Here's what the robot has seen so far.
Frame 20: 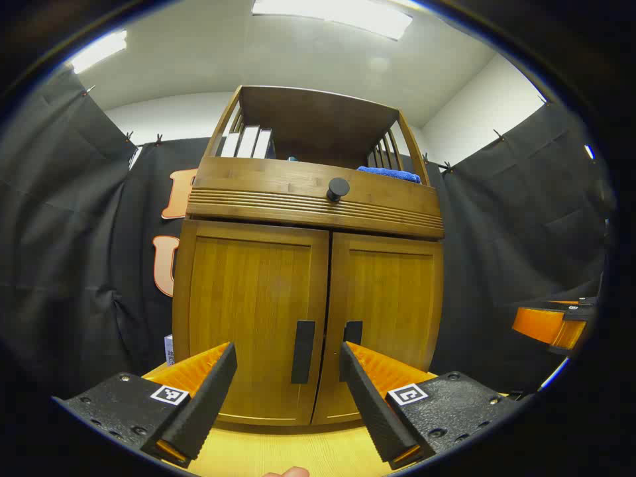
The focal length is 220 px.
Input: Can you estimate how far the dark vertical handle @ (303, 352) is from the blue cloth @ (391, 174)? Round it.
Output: 46 centimeters.
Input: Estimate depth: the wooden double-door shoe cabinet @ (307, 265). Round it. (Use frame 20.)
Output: 36 centimeters.
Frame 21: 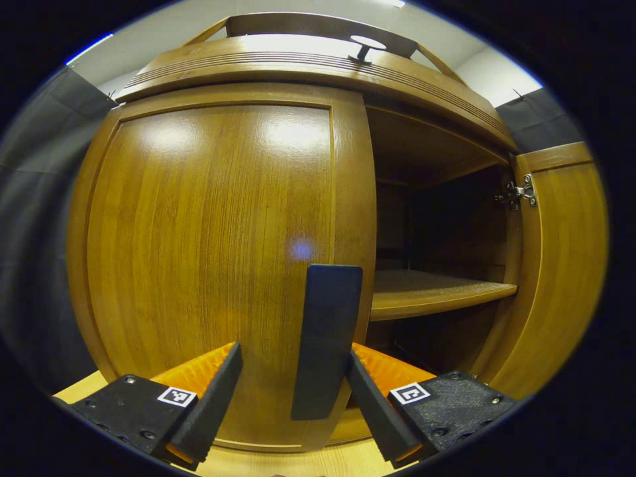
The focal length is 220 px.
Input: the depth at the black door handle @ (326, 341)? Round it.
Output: 11 centimeters.
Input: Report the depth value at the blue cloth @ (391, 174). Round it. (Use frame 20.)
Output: 47 centimeters.
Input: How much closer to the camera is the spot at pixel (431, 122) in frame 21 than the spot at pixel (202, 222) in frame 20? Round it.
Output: 15 centimeters.
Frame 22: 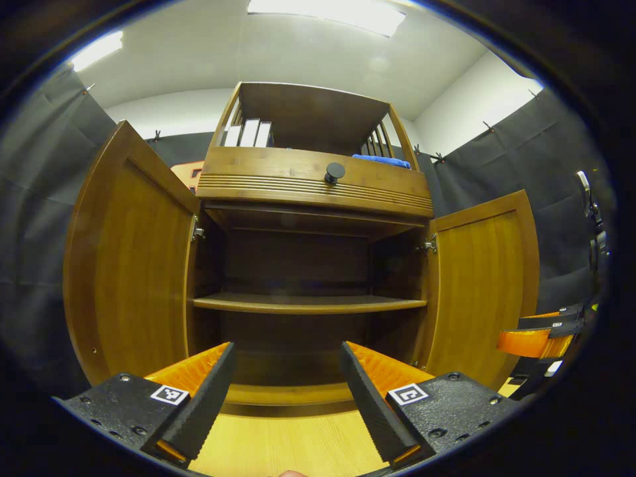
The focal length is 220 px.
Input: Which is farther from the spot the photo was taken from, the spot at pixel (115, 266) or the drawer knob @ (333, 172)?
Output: The drawer knob @ (333, 172).
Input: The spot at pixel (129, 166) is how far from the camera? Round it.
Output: 14 centimeters.
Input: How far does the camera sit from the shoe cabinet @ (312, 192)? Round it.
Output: 41 centimeters.
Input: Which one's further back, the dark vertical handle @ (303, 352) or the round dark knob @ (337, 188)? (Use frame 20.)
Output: The round dark knob.
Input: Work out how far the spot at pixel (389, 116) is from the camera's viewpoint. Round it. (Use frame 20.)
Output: 64 centimeters.
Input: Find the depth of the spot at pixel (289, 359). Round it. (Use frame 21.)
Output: 14 centimeters.
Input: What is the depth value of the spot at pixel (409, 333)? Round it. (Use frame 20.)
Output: 37 centimeters.
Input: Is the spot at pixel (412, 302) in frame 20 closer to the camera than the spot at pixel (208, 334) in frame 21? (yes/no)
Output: No.
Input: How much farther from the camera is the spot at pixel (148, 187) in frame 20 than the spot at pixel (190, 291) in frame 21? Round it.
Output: 69 centimeters.
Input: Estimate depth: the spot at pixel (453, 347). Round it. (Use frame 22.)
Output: 31 centimeters.
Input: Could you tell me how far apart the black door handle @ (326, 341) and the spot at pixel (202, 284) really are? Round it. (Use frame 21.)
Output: 9 centimeters.
